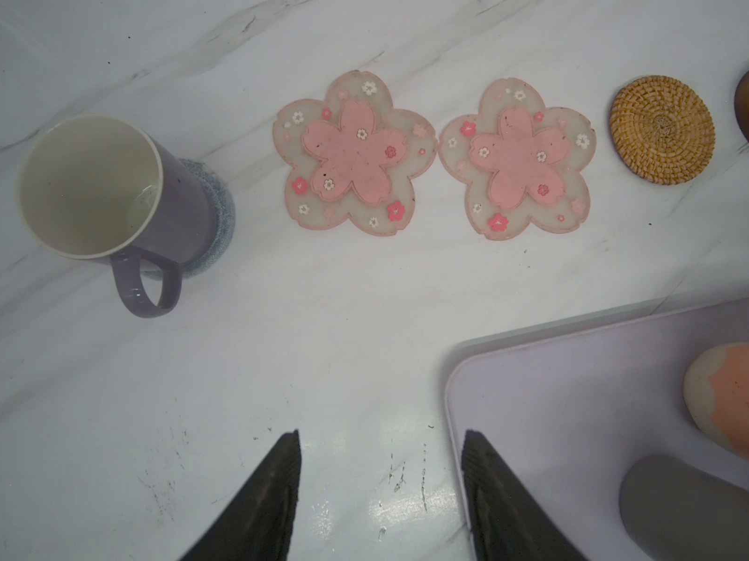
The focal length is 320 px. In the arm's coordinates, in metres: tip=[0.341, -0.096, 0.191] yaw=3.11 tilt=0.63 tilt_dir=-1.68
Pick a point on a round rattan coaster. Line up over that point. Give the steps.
Round rattan coaster: pixel (660, 119)
Where the gripper would land: (373, 370)
Gap right in the picture: about 0.284 m
Gap up in the picture: about 0.221 m
Picture right, in the arm's axes = (cos(yaw), sin(yaw)) = (cos(3.11), sin(3.11)) = (-1.000, 0.032)
Picture up, in the arm's axes = (-sin(yaw), cos(yaw)) = (-0.032, -1.000)
Move = gap right * picture right + gap up * picture up = 0.284 * (-1.000, 0.032) + 0.221 * (-0.032, -1.000) = (-0.291, -0.212) m
New position = tip + move = (0.341, -0.096) + (-0.291, -0.212) = (0.050, -0.308) m
Length of the move = sqrt((-0.291)^2 + (-0.212)^2) = 0.360 m
Lined up before moving (within 0.02 m)? 0.360 >= 0.02, so no
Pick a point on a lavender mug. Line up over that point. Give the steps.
Lavender mug: pixel (114, 201)
Where the gripper would land: (373, 370)
Gap right in the picture: about -0.209 m
Gap up in the picture: about 0.130 m
Picture right, in the arm's axes = (cos(yaw), sin(yaw)) = (cos(3.11), sin(3.11)) = (-1.000, 0.032)
Picture up, in the arm's axes = (-sin(yaw), cos(yaw)) = (-0.032, -1.000)
Move = gap right * picture right + gap up * picture up = -0.209 * (-1.000, 0.032) + 0.130 * (-0.032, -1.000) = (0.205, -0.137) m
New position = tip + move = (0.341, -0.096) + (0.205, -0.137) = (0.546, -0.233) m
Length of the move = sqrt(0.205^2 + (-0.137)^2) = 0.247 m
Lined up before moving (within 0.02 m)? 0.247 >= 0.02, so no
